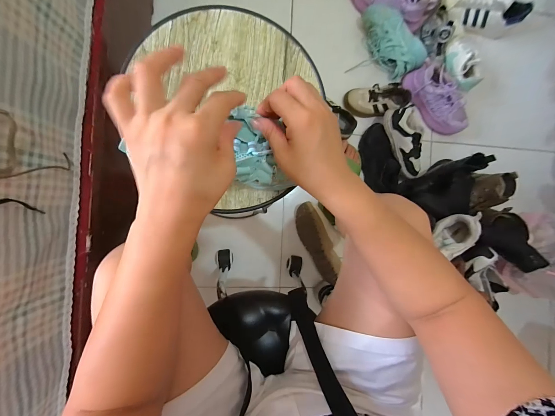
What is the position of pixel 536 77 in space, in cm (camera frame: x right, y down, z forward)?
(96.1, -48.4, 91.6)

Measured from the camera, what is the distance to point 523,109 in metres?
0.961

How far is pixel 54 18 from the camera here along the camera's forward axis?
367 mm

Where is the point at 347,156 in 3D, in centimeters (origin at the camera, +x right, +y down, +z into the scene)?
(21.8, -15.9, 76.6)

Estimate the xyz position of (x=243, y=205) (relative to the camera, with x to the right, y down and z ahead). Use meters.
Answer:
(-0.048, -0.003, 0.351)

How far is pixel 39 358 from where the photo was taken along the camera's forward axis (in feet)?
1.271

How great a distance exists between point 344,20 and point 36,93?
0.849m

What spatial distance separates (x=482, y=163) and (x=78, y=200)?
1001 millimetres

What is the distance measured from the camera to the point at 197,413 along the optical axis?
305 millimetres

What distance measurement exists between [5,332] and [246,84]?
0.478m

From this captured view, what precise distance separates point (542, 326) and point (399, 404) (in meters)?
0.949

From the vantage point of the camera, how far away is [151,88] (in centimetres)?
18.9

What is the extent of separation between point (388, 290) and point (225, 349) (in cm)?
25.2

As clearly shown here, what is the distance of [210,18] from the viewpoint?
34.3cm

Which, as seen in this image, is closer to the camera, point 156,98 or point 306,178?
point 156,98

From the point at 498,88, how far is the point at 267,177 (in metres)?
1.253

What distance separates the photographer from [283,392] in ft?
1.170

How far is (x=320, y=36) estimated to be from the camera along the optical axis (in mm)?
802

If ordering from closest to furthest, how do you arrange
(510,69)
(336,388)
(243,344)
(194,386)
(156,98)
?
(156,98) → (194,386) → (336,388) → (243,344) → (510,69)

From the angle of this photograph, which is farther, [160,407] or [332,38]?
[332,38]

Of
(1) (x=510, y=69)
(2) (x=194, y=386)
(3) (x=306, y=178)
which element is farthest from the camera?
(1) (x=510, y=69)

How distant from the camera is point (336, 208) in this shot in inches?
10.29
